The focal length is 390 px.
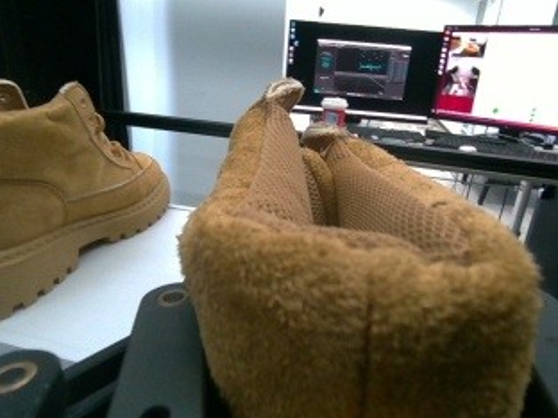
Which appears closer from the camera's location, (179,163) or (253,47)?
(253,47)

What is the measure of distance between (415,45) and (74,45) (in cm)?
124.4

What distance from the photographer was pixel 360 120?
1.631m

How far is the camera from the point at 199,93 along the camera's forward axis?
67.24 inches

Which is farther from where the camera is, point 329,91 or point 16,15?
point 329,91

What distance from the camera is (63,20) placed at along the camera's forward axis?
1.290 m

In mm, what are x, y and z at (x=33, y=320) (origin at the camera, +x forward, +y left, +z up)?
(266, 166, -75)

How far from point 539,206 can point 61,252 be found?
1868 mm

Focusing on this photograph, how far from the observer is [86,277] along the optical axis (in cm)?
32.1

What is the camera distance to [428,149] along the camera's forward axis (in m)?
0.981

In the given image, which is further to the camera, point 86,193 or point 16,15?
point 16,15

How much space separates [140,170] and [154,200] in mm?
40

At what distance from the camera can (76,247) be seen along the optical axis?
0.325m

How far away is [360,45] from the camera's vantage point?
1.530m

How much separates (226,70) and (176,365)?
1717 millimetres

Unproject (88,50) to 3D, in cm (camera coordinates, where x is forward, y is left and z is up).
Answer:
(131.5, 63.8, 53.2)

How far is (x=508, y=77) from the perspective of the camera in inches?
55.07

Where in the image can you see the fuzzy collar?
(360, 299)
